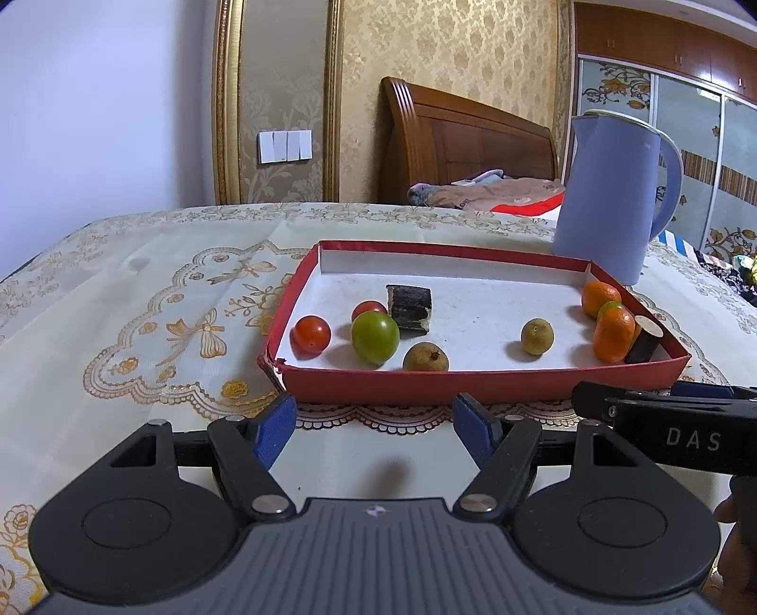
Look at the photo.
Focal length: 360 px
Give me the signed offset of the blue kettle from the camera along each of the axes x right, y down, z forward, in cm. (31.1, -12.2, 38.9)
